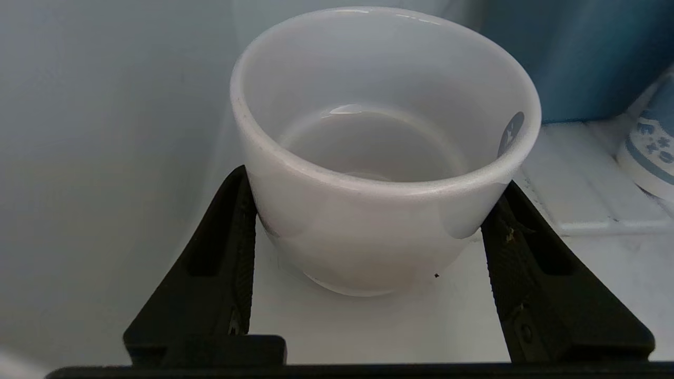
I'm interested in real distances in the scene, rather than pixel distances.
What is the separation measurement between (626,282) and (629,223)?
0.037 meters

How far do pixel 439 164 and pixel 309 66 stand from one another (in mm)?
59

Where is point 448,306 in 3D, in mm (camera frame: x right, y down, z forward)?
(48, 50, 145)

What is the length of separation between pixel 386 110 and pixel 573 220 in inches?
4.74

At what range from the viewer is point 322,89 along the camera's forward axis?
0.412 ft

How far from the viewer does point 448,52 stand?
113 millimetres

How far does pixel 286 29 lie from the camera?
106 millimetres

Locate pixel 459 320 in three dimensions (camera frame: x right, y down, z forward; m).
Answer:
(0.051, 0.055, 0.141)

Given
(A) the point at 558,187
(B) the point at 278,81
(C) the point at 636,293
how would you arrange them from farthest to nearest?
(A) the point at 558,187, (C) the point at 636,293, (B) the point at 278,81

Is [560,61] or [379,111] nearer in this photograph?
[379,111]

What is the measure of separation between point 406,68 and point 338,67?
2.4 centimetres

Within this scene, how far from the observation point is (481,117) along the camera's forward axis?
0.111m

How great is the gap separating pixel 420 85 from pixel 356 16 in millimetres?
32

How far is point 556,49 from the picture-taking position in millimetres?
169

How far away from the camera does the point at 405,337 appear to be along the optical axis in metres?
0.137

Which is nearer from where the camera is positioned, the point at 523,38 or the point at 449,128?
the point at 449,128

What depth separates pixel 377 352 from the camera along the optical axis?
13.4 cm

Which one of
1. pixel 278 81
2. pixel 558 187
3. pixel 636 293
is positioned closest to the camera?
pixel 278 81

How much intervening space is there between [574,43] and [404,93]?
105 mm

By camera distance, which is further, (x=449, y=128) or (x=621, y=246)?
(x=621, y=246)

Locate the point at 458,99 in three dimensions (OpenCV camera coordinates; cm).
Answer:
(4.2, -3.1, 11.7)

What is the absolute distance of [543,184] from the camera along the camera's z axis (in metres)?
0.191

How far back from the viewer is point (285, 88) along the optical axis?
0.116m
